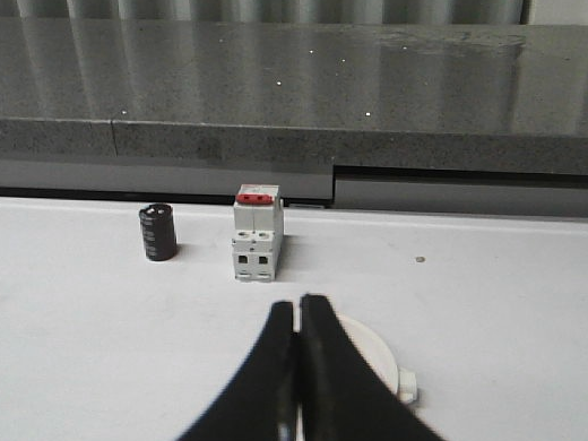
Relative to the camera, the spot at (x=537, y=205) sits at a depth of 60 cm.
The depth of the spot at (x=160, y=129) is 58 cm.
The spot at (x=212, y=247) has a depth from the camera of 55 cm.
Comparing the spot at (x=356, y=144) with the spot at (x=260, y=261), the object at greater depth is the spot at (x=356, y=144).
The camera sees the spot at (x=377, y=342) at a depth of 40 cm.
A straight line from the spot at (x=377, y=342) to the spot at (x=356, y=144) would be 23 cm long.
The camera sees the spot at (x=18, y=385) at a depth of 40 cm.
